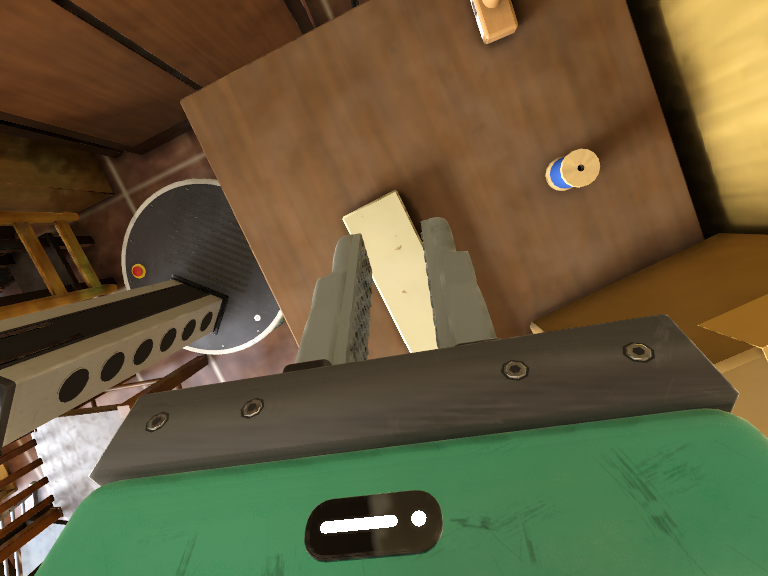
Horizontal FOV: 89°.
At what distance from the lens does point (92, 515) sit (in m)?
0.07

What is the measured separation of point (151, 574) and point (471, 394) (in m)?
0.05

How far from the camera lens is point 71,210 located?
4.923 feet

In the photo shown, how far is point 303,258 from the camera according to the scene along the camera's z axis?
41.2cm

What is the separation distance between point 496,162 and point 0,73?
108.3 cm

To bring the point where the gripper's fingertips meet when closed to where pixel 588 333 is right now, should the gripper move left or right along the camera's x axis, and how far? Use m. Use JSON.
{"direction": "right", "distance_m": 0.033}

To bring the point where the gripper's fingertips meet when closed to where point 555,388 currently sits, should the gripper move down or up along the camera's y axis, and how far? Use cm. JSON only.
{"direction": "down", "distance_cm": 3.4}

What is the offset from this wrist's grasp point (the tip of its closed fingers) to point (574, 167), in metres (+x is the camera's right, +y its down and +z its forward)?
(0.160, -0.087, 0.176)

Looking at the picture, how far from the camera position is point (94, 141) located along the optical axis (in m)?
1.26

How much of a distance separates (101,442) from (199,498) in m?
1.48

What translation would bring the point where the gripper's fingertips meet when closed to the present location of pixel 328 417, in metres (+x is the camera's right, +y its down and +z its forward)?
(-0.015, 0.040, -0.093)

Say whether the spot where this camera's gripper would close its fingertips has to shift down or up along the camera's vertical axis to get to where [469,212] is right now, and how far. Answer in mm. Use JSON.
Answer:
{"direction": "up", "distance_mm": 58}

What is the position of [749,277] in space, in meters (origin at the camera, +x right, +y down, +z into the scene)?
(0.259, -0.007, 0.279)

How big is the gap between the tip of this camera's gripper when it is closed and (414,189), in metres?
0.24

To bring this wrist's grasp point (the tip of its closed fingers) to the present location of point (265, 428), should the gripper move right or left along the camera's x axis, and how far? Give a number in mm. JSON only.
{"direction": "left", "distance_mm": 27}

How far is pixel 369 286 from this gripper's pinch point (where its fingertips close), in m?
0.02

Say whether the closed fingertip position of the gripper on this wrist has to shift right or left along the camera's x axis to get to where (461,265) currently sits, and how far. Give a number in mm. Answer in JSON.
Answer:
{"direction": "right", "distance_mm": 19}

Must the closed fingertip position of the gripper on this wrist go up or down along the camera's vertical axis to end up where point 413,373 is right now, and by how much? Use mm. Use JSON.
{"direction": "down", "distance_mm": 33}

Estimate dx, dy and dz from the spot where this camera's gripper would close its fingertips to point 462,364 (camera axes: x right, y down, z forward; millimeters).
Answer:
(10, 31, -90)

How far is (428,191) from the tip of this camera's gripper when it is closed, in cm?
24.5
